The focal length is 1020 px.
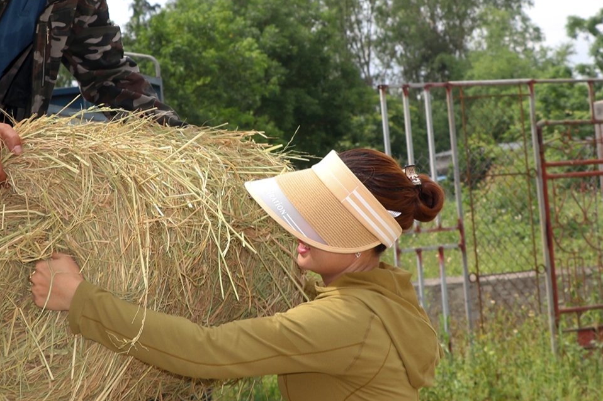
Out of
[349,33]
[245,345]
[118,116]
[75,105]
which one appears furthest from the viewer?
[349,33]

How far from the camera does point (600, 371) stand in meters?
8.33

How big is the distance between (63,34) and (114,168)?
93cm

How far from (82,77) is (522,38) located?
4611 cm

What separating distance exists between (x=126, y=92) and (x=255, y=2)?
2820 cm

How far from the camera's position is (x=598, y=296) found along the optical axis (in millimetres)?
9052

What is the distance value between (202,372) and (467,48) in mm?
47905

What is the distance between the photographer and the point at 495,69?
44.1 meters

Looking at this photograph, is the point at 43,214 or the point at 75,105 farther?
the point at 75,105

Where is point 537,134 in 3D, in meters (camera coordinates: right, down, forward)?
(1.97, -0.56, 8.78)

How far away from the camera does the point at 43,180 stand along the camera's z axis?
2.22m

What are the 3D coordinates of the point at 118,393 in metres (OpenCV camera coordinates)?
(-0.40, 0.42, 2.22)

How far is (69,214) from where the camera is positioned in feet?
7.23

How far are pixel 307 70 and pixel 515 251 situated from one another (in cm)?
2091

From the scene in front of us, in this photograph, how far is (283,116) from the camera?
29348 millimetres

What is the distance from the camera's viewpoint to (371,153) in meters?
2.45

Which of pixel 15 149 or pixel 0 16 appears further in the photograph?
pixel 0 16

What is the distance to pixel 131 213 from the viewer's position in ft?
7.26

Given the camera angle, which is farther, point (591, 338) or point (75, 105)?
point (591, 338)

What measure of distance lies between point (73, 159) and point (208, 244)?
36 cm

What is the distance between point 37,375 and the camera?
2204mm

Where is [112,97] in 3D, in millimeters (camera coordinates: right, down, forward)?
(-588, -323, 3150)

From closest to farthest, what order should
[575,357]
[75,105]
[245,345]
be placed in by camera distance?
[245,345] < [75,105] < [575,357]
